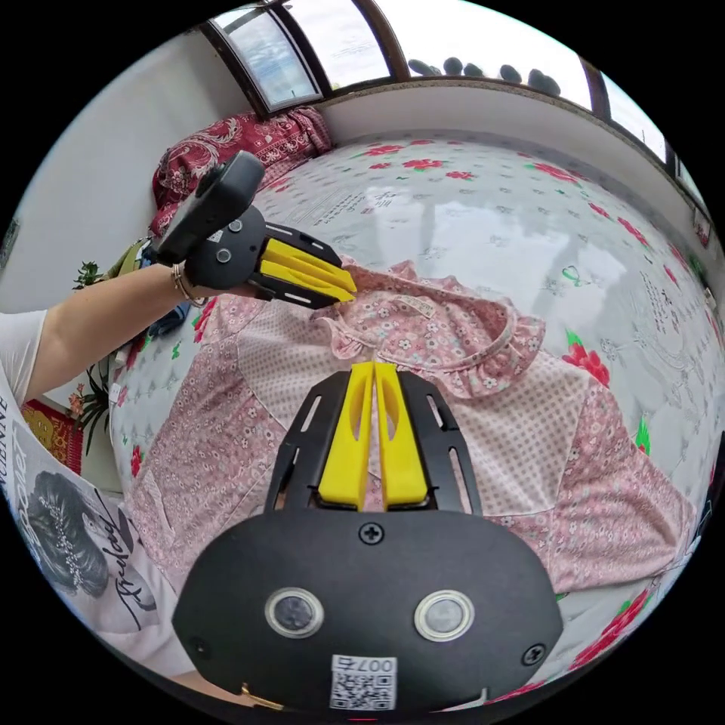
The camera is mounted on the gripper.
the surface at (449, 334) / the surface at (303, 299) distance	0.141 m
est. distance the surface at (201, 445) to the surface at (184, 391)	0.095 m
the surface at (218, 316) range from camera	0.283 m
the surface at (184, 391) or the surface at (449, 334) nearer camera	the surface at (449, 334)
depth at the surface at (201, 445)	0.220 m
